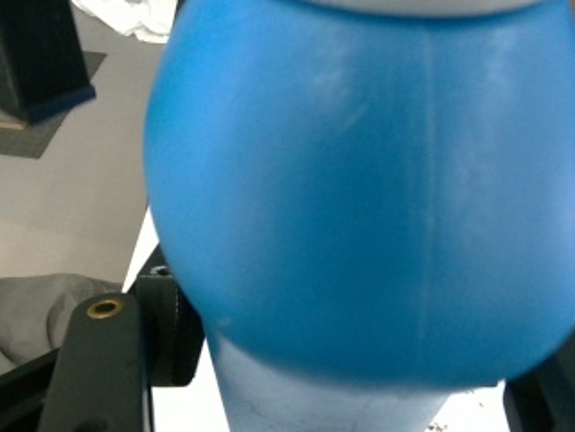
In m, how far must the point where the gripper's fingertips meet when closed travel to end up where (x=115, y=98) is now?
1.49

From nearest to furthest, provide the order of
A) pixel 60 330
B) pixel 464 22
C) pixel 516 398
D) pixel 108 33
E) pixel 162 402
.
pixel 464 22, pixel 516 398, pixel 162 402, pixel 60 330, pixel 108 33

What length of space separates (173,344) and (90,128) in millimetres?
1422

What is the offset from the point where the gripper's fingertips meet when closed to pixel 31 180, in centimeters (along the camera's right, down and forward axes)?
(-78.5, -11.3, 104.1)

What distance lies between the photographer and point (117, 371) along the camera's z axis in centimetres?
5.9

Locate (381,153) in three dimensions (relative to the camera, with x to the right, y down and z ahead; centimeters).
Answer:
(1.1, -0.7, 4.7)

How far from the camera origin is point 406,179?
0.05 m

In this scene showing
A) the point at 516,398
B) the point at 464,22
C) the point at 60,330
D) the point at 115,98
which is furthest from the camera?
the point at 115,98

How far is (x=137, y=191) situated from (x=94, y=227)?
162 mm

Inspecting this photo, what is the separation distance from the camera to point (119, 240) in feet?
3.48

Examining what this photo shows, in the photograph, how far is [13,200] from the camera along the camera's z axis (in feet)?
3.63

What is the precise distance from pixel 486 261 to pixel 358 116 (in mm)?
25

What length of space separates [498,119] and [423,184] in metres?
0.01

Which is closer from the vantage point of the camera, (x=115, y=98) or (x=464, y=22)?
(x=464, y=22)

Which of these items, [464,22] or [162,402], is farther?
[162,402]

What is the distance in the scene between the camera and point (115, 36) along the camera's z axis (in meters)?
1.62

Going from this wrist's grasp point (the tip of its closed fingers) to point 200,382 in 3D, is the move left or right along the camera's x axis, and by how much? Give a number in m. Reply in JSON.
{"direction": "left", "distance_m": 0.064}

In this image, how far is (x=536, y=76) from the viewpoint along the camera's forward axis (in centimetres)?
4.8

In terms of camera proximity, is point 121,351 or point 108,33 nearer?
point 121,351

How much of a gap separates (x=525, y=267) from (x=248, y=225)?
0.04 meters

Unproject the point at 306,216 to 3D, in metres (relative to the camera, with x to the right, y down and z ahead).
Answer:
(0.002, 0.000, 0.050)

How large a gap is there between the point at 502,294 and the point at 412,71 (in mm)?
31

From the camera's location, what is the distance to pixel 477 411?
268mm

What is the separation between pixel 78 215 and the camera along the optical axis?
3.600 feet

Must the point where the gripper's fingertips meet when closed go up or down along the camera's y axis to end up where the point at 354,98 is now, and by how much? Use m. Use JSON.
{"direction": "up", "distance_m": 0.020}

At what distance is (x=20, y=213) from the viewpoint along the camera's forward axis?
1087 millimetres

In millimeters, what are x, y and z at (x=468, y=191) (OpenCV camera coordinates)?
(22, -3, 49)
